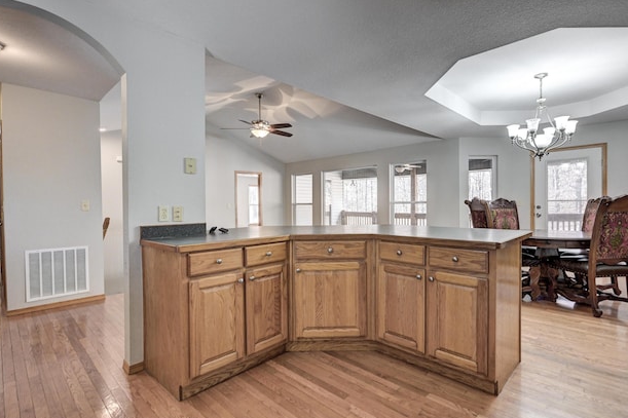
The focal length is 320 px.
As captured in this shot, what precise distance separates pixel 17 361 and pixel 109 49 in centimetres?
228

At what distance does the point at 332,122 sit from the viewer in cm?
603

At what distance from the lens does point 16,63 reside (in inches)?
111

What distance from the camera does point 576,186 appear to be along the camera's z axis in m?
5.15

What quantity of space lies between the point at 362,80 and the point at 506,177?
13.0ft

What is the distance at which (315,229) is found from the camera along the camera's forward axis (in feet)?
8.81

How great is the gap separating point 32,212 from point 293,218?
18.5 ft

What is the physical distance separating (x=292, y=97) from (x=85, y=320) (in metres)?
4.06

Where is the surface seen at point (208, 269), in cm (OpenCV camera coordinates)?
(-63, 36, 190)

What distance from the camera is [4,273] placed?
350 centimetres

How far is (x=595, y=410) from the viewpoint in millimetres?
1698

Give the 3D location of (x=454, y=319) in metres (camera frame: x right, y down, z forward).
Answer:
(0.87, 0.68, 1.97)

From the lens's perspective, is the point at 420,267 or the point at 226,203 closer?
the point at 420,267

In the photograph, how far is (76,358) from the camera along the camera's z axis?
233 centimetres

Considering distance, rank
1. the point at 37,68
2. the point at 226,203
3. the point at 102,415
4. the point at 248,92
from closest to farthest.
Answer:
the point at 102,415
the point at 37,68
the point at 248,92
the point at 226,203

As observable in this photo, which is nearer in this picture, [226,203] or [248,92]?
[248,92]

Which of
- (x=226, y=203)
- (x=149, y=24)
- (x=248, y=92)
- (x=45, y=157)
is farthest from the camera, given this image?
(x=226, y=203)

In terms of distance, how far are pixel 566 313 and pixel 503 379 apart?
184cm

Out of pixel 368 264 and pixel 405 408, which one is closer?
pixel 405 408

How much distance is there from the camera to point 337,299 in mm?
2387

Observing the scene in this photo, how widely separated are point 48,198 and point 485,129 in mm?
6079

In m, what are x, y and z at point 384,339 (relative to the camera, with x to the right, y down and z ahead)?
(0.52, 0.95, 2.32)

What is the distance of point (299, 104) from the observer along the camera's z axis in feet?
18.1
